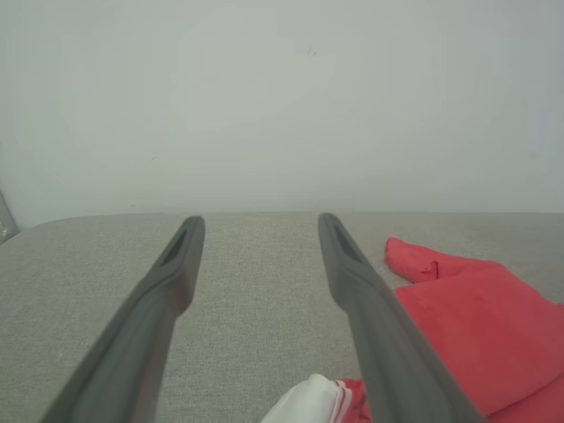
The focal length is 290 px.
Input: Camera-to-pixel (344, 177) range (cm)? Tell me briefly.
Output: From the viewpoint of this photo, pixel (344, 177) is 63.5 cm away.
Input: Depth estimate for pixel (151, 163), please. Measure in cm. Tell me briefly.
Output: Pixel (151, 163) appears at a camera distance of 58.7 cm.
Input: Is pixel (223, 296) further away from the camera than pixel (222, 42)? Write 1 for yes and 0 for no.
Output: 0
